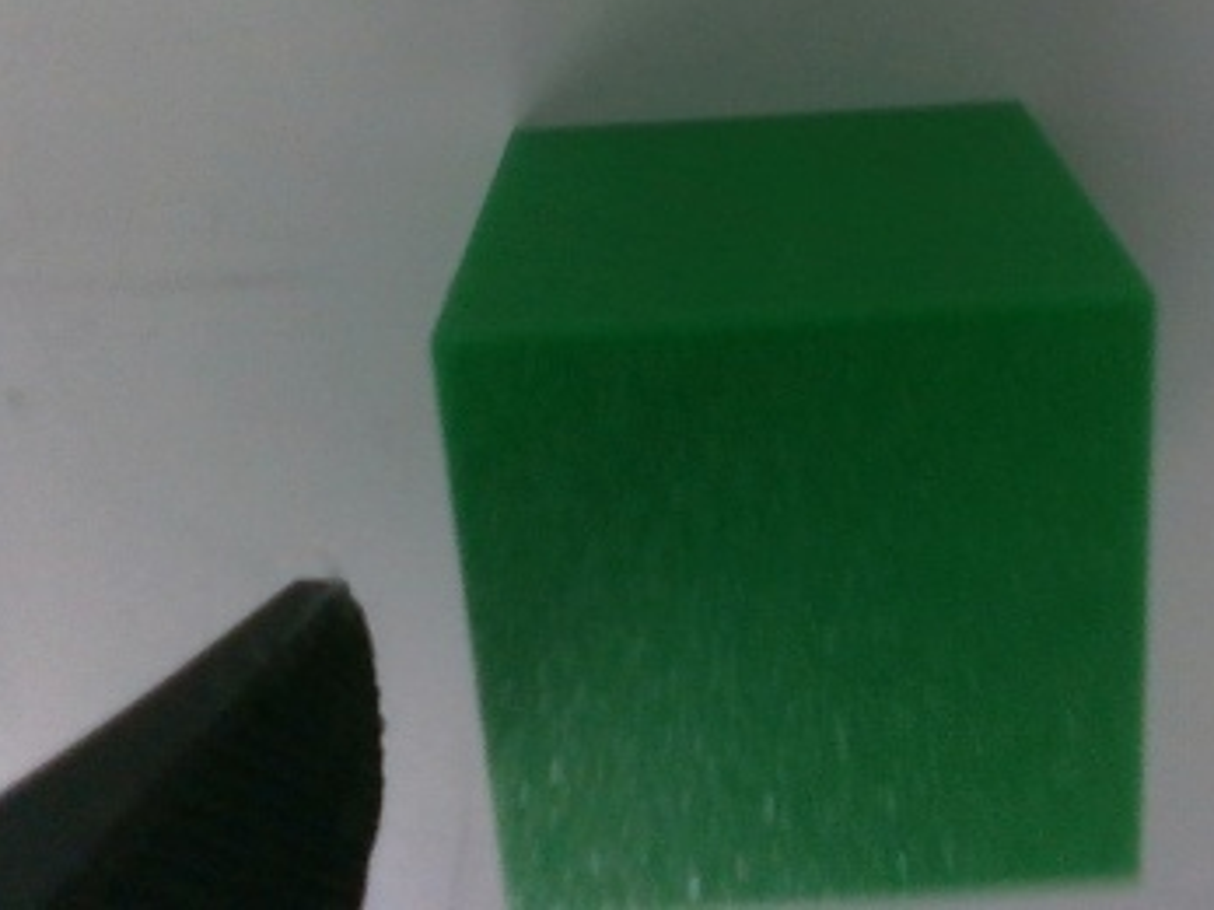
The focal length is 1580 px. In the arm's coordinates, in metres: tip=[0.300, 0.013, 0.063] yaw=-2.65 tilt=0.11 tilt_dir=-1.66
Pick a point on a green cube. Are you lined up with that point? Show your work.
Green cube: pixel (795, 491)
Spot straight below the gripper: (851, 715)
Error right in the picture ≈ -0.004 m
Error up in the picture ≈ 0.022 m
Picture right, in the arm's axes = (cos(yaw), sin(yaw)) = (cos(-2.65), sin(-2.65)) = (-0.882, -0.472)
Picture up, in the arm's axes = (-sin(yaw), cos(yaw)) = (0.472, -0.882)
Move = error right × picture right + error up × picture up = -0.004 × (-0.882, -0.472) + 0.022 × (0.472, -0.882) = (0.014, -0.018) m
New position = tip + move = (0.300, 0.013) + (0.014, -0.018) = (0.314, -0.005) m
Length of the move = √(0.014² + (-0.018)²) = 0.023 m
Lined up (within 0.02 m)? 0.023 ≥ 0.02, so no
